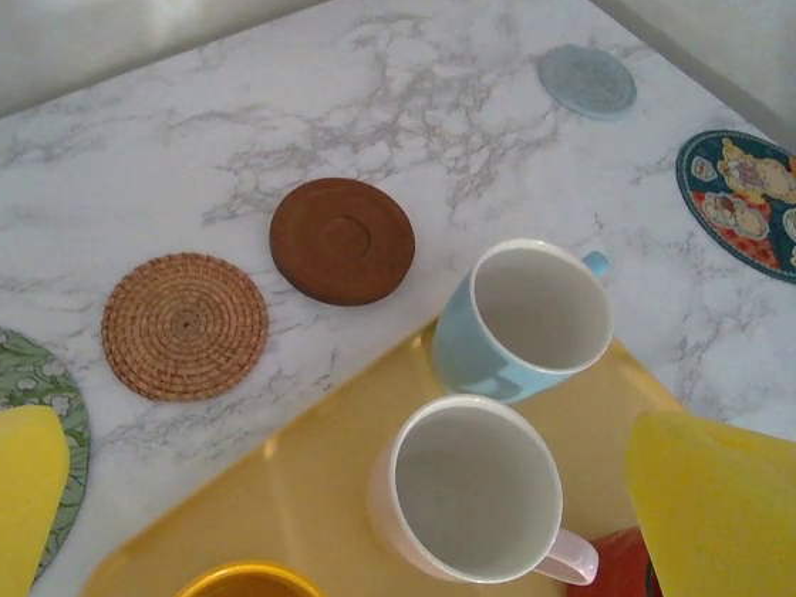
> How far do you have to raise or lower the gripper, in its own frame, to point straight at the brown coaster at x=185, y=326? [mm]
It's 144 mm down in the gripper's frame.
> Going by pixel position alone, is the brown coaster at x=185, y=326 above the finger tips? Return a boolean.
True.
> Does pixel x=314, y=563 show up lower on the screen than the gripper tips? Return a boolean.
True.
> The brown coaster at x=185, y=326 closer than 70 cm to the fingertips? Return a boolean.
true
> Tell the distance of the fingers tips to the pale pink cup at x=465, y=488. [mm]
I'd put it at 264 mm.
